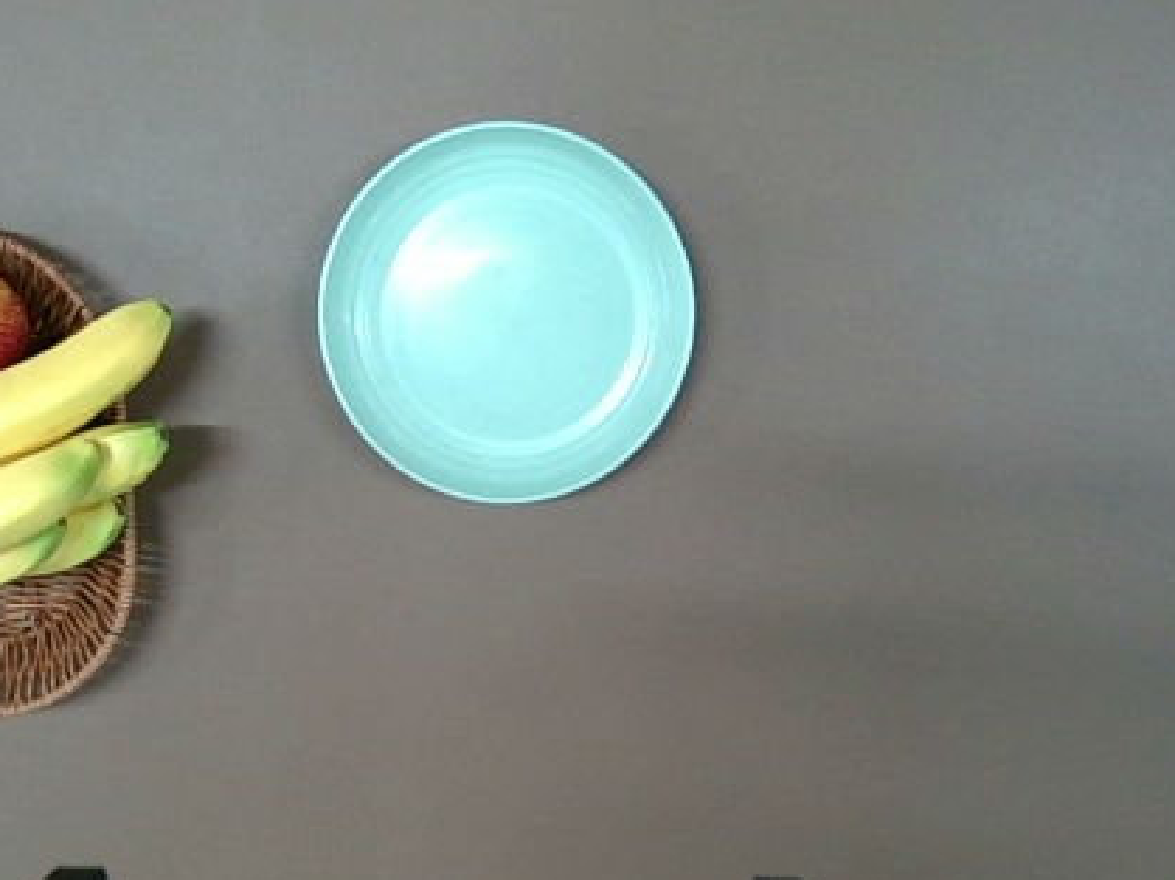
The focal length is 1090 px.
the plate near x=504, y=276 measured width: 19.7 cm.
